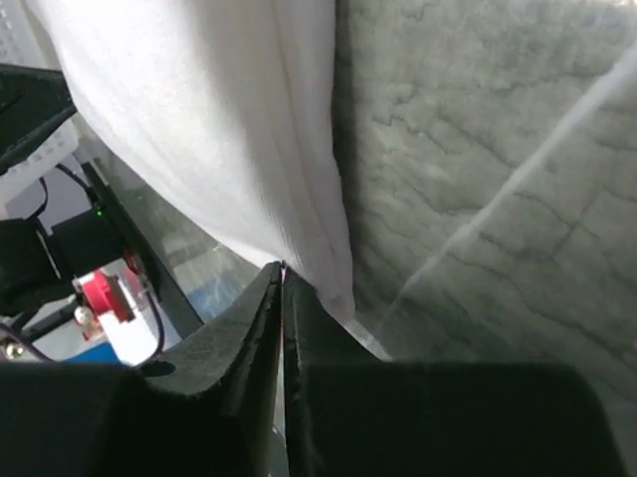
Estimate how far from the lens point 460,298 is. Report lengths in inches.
Around 4 inches
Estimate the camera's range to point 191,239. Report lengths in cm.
Around 29 centimeters
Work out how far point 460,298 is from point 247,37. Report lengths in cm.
Around 6 centimeters
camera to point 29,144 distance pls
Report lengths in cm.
Around 29 centimeters
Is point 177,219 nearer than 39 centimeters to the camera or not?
Yep
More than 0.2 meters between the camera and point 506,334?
Nope
